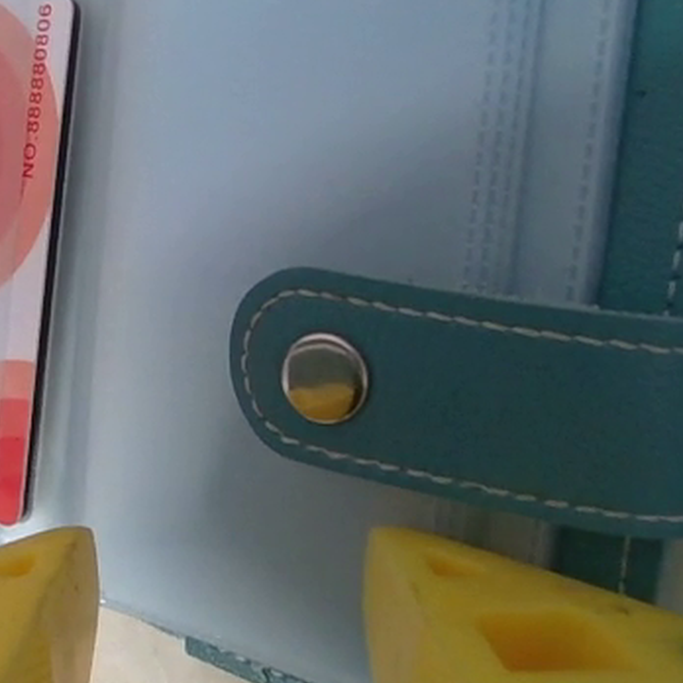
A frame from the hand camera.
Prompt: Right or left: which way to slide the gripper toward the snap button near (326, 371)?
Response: right

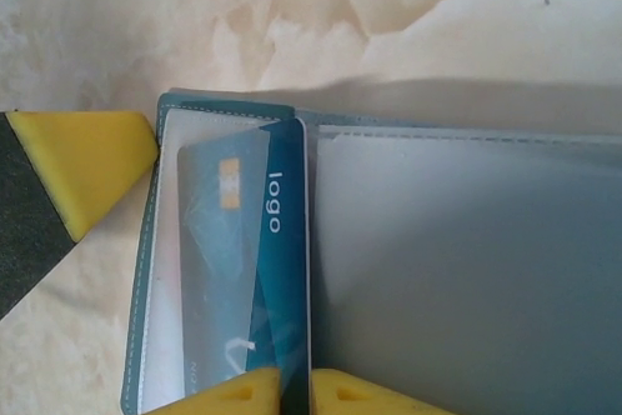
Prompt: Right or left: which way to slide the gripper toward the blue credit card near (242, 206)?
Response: left

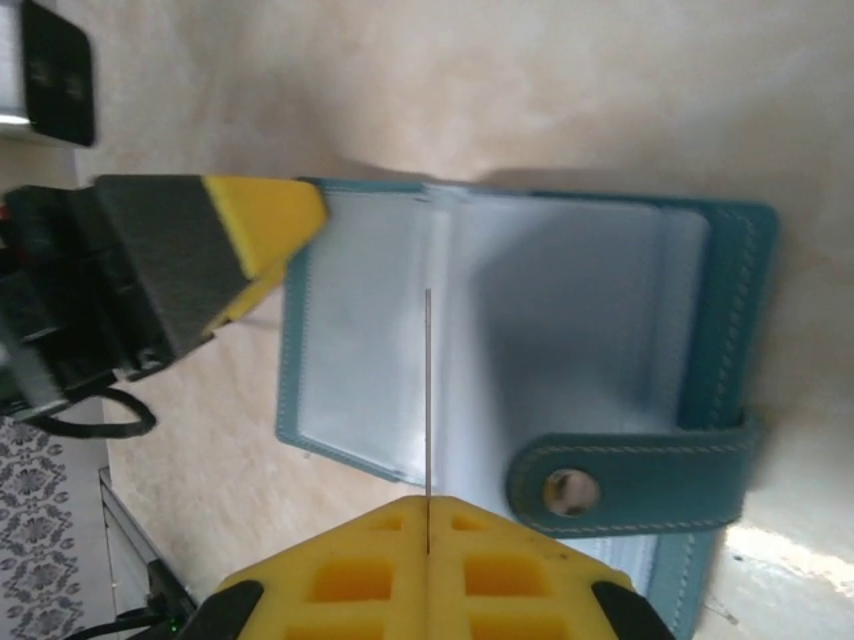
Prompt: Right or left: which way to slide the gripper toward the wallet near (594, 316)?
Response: right

